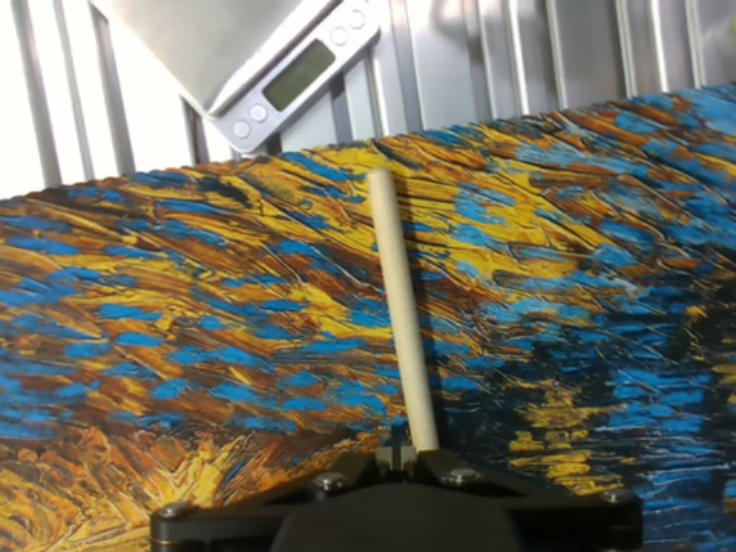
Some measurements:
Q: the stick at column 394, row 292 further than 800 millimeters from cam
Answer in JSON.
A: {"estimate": false}
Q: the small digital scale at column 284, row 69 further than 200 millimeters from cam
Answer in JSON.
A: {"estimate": true}
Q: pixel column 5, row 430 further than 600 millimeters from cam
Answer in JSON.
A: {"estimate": false}
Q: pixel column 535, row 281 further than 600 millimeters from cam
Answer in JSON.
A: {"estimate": false}
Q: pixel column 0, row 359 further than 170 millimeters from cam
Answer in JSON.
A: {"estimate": true}
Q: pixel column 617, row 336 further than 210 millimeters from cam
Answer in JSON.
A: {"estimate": true}
